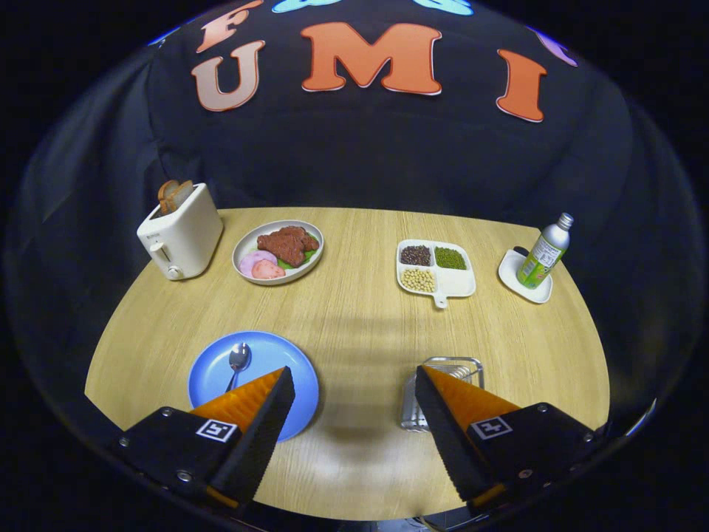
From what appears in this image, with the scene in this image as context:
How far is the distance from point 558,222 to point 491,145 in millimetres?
354

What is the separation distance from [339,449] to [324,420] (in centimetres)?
5.1

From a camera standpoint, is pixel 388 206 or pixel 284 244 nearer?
pixel 284 244

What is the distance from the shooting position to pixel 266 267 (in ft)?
1.49

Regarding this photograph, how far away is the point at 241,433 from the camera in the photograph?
6.4 centimetres

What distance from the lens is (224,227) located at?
601mm

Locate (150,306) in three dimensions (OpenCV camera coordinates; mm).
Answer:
(-456, 96, 388)

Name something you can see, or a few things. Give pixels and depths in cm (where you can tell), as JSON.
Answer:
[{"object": "wire cutlery holder", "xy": [459, 367]}, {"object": "blue plate", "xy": [260, 352], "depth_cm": 32.7}]

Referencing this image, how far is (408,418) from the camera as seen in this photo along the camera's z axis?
22.4cm

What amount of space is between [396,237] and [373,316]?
239 mm

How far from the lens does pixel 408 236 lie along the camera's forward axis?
545mm

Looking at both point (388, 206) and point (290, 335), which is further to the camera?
point (388, 206)

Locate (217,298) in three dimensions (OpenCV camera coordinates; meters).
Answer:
(-0.267, 0.069, 0.415)

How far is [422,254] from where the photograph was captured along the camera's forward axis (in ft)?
1.56

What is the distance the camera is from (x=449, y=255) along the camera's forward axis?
0.47 metres

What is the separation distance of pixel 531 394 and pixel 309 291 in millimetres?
439

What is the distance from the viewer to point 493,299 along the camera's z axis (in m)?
0.40

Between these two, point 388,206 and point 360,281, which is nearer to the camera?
point 360,281
